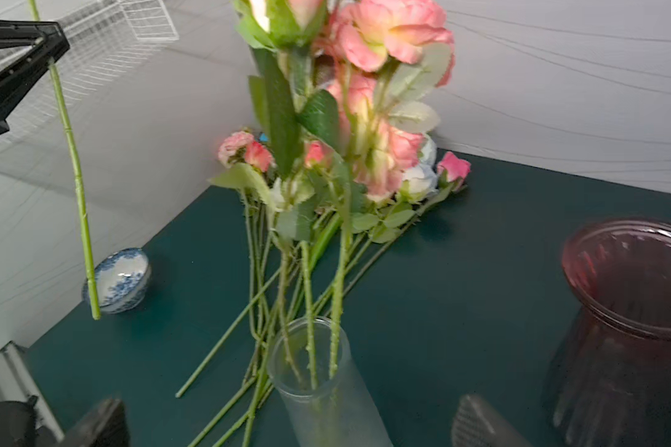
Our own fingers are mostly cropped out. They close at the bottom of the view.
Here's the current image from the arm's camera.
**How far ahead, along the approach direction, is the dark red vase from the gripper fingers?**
154 millimeters

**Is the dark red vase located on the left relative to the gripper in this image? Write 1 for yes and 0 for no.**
0

